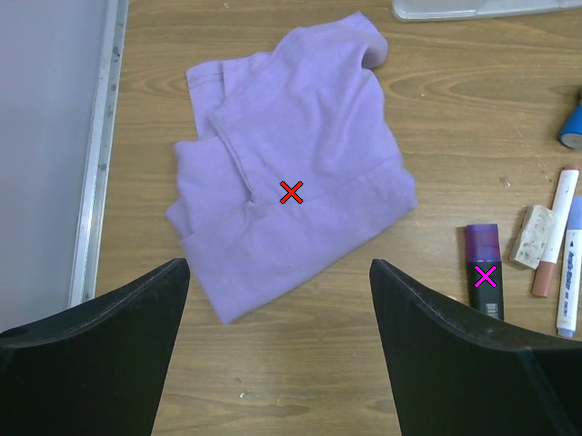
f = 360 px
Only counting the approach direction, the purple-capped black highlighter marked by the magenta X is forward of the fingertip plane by 2.9 in.
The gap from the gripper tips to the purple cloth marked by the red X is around 5.6 in.
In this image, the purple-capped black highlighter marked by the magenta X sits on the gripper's right.
